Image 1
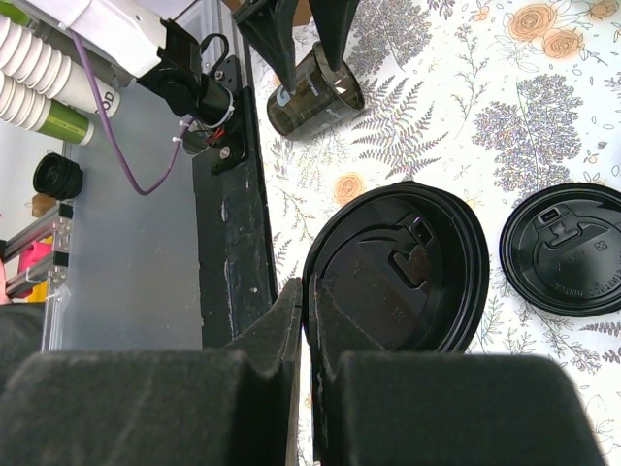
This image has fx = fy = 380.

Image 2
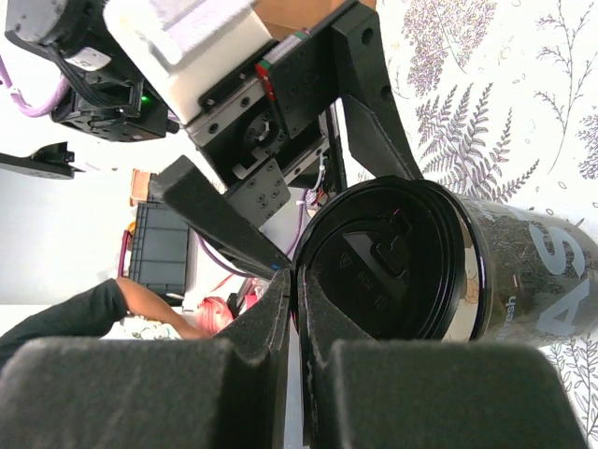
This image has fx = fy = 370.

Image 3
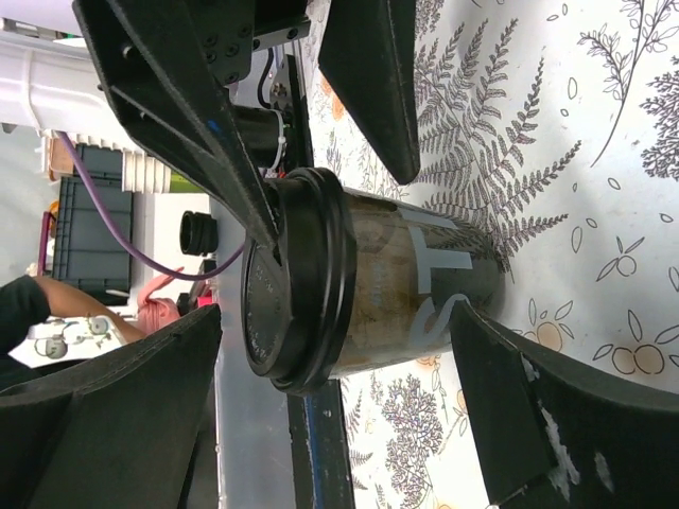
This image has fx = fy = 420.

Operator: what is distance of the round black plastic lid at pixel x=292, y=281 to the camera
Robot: 0.130 meters
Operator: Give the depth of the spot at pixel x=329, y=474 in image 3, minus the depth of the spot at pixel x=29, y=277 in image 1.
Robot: -0.446 meters
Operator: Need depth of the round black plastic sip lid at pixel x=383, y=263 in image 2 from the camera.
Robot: 0.154 meters
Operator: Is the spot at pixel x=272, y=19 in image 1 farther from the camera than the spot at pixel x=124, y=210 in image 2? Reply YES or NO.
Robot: NO
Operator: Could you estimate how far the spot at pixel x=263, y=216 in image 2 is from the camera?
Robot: 0.239 meters
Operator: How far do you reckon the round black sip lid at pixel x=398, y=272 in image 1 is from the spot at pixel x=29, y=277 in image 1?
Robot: 0.901 meters
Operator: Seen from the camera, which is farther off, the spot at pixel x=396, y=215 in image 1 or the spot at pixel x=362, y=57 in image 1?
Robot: The spot at pixel x=362, y=57 in image 1
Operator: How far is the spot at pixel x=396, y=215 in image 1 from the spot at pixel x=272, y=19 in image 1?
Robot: 0.249 meters
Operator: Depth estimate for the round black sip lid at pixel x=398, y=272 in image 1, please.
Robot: 0.159 meters
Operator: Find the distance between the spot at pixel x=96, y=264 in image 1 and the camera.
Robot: 0.704 meters
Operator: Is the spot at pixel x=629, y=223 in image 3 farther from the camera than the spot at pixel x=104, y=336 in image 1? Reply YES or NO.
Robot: NO
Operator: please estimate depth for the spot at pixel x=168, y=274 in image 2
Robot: 2.322 meters
